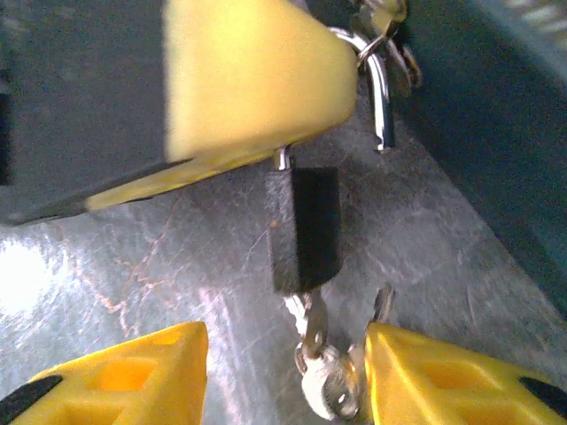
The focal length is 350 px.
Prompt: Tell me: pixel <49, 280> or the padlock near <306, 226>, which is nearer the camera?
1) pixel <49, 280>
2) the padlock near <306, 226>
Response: 2)

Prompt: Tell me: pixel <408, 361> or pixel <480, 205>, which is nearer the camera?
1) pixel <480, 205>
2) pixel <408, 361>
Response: 2)

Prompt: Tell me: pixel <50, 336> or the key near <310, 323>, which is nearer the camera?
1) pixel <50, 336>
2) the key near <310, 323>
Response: 2)

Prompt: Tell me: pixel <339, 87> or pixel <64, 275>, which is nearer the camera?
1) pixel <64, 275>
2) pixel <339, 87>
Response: 2)

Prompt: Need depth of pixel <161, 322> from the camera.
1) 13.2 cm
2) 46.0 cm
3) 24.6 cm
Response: 1)

